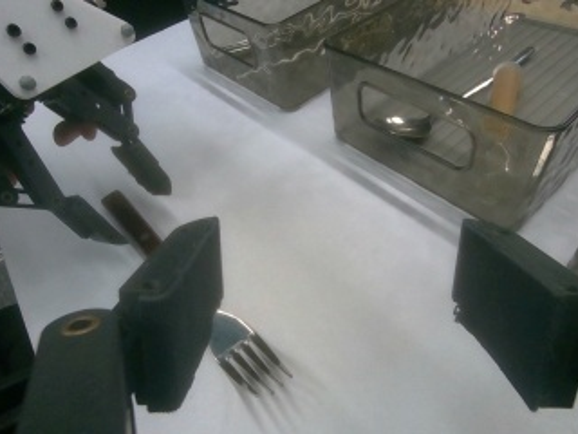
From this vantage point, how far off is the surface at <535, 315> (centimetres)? 7.0 centimetres
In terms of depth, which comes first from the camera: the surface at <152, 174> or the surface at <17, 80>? the surface at <17, 80>
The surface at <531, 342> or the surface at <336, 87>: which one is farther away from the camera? the surface at <336, 87>
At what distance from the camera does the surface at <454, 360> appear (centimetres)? 18.5 centimetres
